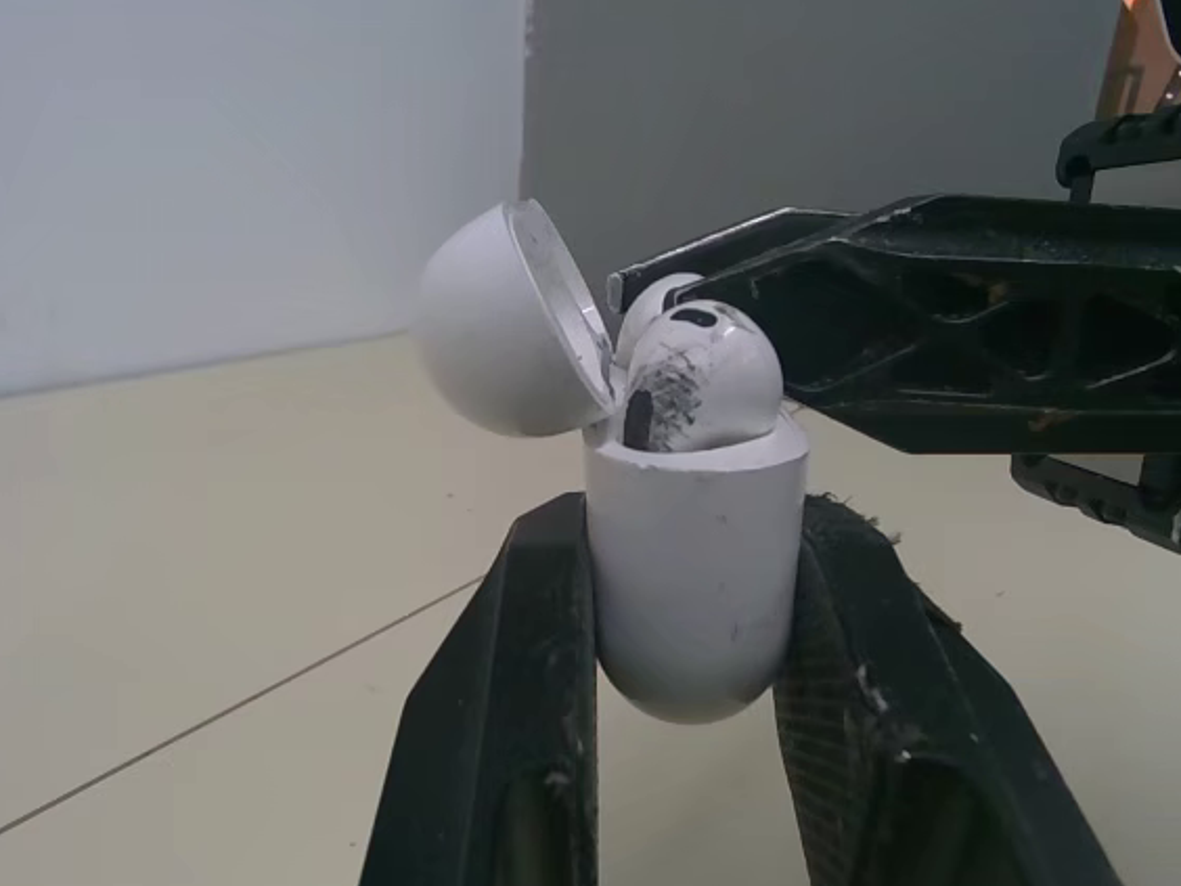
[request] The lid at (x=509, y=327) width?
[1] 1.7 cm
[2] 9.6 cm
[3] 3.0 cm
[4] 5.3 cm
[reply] 1
